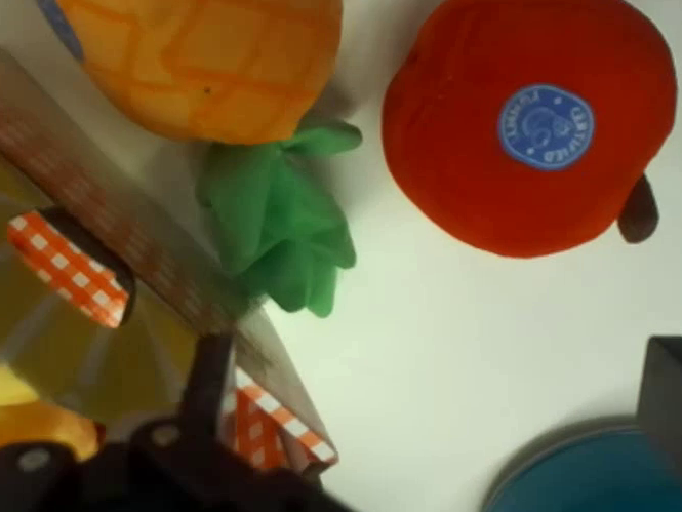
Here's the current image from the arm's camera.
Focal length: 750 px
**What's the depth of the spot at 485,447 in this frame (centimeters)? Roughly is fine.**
Roughly 32 cm from the viewpoint.

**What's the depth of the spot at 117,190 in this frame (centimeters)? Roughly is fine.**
Roughly 23 cm from the viewpoint.

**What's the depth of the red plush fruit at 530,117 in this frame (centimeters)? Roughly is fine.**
Roughly 20 cm from the viewpoint.

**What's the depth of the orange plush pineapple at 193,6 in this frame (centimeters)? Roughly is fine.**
Roughly 18 cm from the viewpoint.

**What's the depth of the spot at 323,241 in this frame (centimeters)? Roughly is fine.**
Roughly 25 cm from the viewpoint.

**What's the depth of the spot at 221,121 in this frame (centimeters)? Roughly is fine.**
Roughly 20 cm from the viewpoint.

